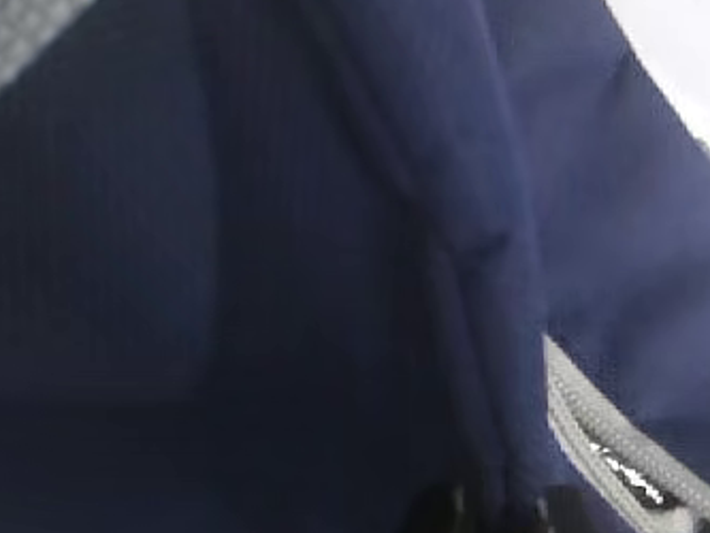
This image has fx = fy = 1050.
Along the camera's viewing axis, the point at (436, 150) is 4.8 in out.
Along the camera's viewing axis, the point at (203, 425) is 5.5 in out.
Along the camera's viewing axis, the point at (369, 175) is 5.1 in out.
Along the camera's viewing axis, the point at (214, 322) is 5.4 in out.
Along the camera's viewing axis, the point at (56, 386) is 5.4 in out.
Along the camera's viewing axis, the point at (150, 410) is 5.5 in out.
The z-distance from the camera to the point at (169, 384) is 5.5 in.
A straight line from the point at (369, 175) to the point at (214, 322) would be 1.1 in long.
